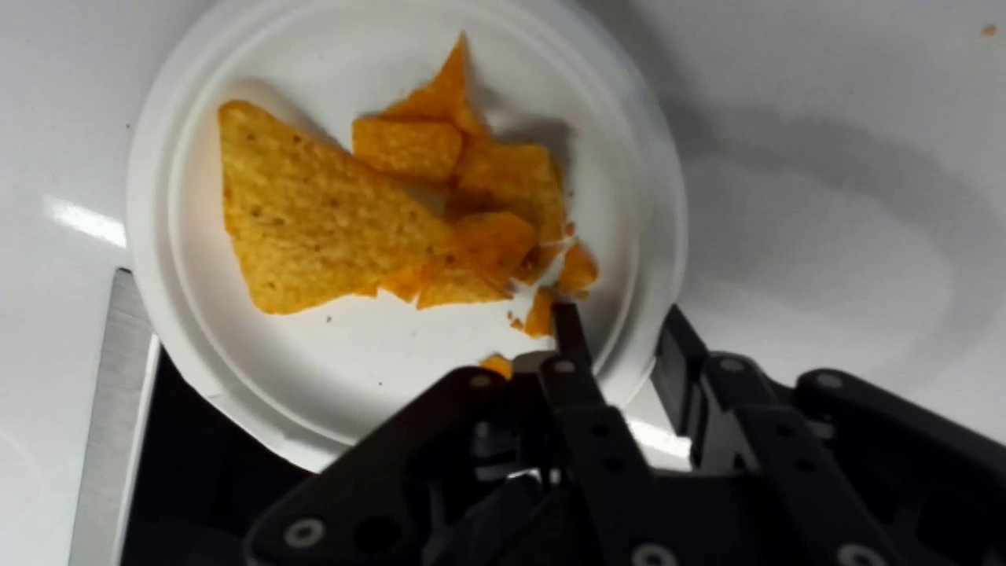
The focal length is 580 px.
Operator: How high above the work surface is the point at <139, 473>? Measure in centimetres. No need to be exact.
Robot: 0
